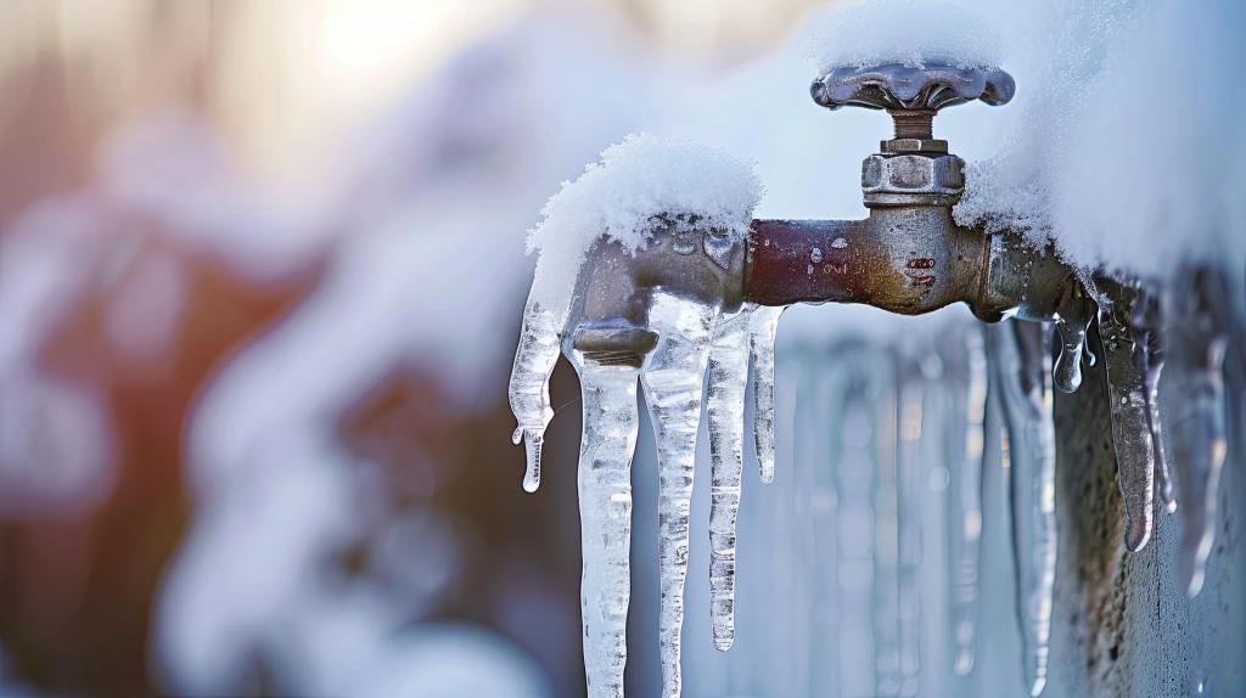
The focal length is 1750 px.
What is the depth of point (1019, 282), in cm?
47.2
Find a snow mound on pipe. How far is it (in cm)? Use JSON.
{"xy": [638, 201], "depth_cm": 46.8}
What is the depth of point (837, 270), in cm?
47.7
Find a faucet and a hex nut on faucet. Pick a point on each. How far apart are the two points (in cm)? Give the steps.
Faucet: pixel (857, 251), depth ~ 47.7 cm
Hex nut on faucet: pixel (913, 179), depth ~ 46.9 cm
Offset in the image plane ~ 2.3 cm
Depth offset = 47.7 - 46.9 = 0.8 cm
Straight-line distance = sqrt(offset in the image plane**2 + depth offset**2) = sqrt(2.3**2 + 0.8**2) = 2.4 cm
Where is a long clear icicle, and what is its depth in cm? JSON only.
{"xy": [674, 457], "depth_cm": 46.5}
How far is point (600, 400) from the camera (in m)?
0.46
